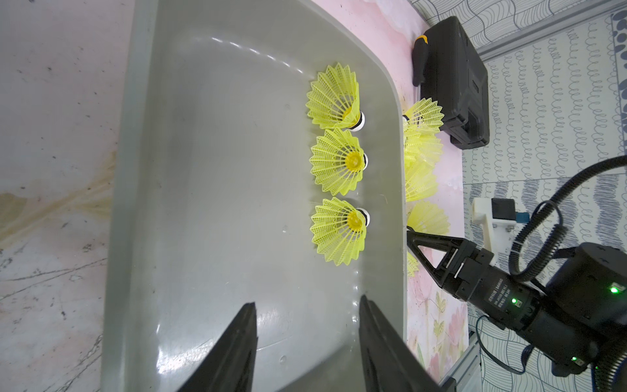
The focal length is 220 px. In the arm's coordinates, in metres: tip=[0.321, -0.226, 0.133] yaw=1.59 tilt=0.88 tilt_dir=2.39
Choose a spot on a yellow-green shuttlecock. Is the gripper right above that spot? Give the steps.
Yellow-green shuttlecock: at (338, 229)
Going straight down, the gripper lands at: (220, 270)
Error right in the picture ~ 0.129 m
Error up in the picture ~ 0.028 m
Picture right, in the arm's axes = (cos(yaw), sin(yaw)) = (cos(1.59), sin(1.59)) = (-0.019, 1.000)
Picture up, in the arm's axes = (-sin(yaw), cos(yaw)) = (-1.000, -0.019)
Move = error right * picture right + error up * picture up = 0.129 * (-0.019, 1.000) + 0.028 * (-1.000, -0.019) = (-0.030, 0.128) m
New position = tip + move = (0.321, -0.226) + (-0.030, 0.128) = (0.291, -0.098) m
Length of the move = sqrt((-0.030)**2 + 0.128**2) = 0.131 m
Lined up (within 0.02 m)? 0.131 >= 0.02, so no
